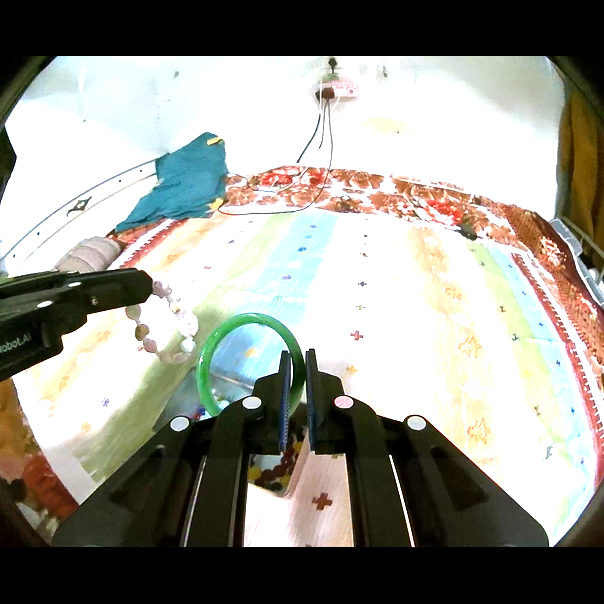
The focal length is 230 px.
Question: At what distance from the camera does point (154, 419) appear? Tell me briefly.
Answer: From the lens, point (154, 419) is about 0.226 m away.

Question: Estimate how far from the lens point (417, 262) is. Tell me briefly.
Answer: Point (417, 262) appears at a camera distance of 0.465 m.

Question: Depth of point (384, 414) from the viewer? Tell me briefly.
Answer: Along the camera's viewing axis, point (384, 414) is 0.238 m out.

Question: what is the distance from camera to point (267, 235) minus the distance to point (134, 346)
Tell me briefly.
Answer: The depth of point (267, 235) exceeds that of point (134, 346) by 0.263 m.

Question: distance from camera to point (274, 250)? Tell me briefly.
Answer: From where the picture was taken, point (274, 250) is about 0.522 m away.

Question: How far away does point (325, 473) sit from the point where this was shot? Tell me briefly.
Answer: The estimated depth of point (325, 473) from the camera is 0.190 m.

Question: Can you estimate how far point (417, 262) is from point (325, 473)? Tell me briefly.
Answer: The distance separating point (325, 473) and point (417, 262) is roughly 0.445 m.

